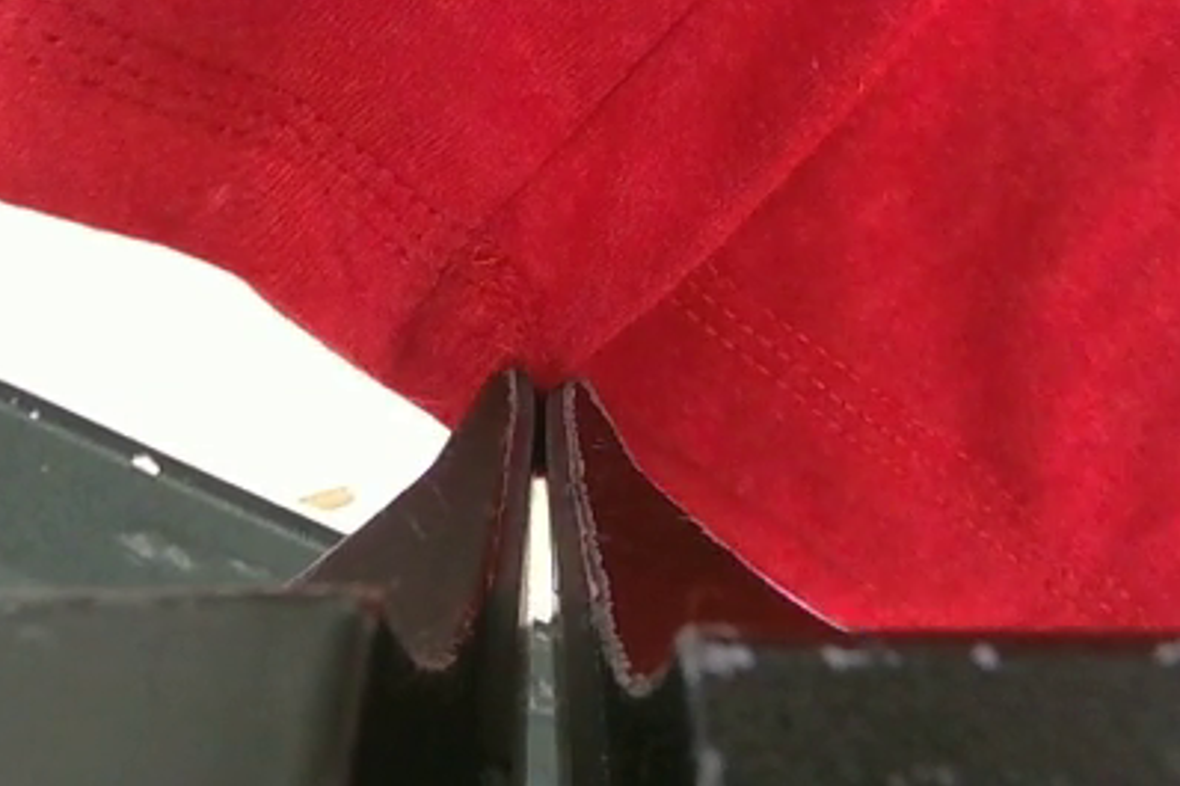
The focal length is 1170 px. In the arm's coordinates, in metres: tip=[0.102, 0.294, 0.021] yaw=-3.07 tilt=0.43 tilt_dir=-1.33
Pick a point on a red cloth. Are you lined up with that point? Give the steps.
Red cloth: at (861, 1)
Going straight down, the gripper lands at: (544, 380)
Gap right in the picture ≈ 0.036 m
Gap up in the picture ≈ 0.052 m
Picture right, in the arm's axes = (cos(yaw), sin(yaw)) = (cos(-3.07), sin(-3.07)) = (-0.997, -0.072)
Picture up, in the arm's axes = (-sin(yaw), cos(yaw)) = (0.072, -0.997)
Move = gap right × picture right + gap up × picture up = 0.036 × (-0.997, -0.072) + 0.052 × (0.072, -0.997) = (-0.032, -0.054) m
Target = tip + move = (0.102, 0.294) + (-0.032, -0.054) = (0.070, 0.240) m
Length of the move = √((-0.032)² + (-0.054)²) = 0.063 m
Lined up (within 0.02 m)? 0.063 ≥ 0.02, so no
